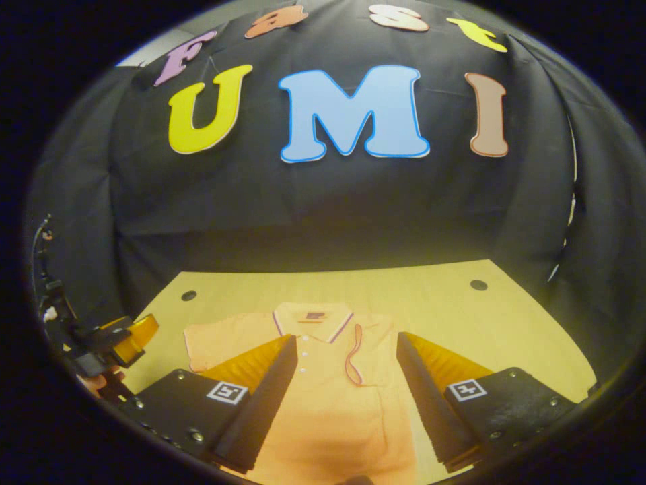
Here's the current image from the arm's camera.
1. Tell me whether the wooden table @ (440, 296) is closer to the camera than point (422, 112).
No.
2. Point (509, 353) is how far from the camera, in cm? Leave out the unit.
24.4
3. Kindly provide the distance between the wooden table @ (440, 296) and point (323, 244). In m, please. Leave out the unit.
0.346
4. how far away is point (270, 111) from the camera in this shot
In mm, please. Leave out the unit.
428
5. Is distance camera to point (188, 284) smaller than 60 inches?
Yes.
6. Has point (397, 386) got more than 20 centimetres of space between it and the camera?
Yes.
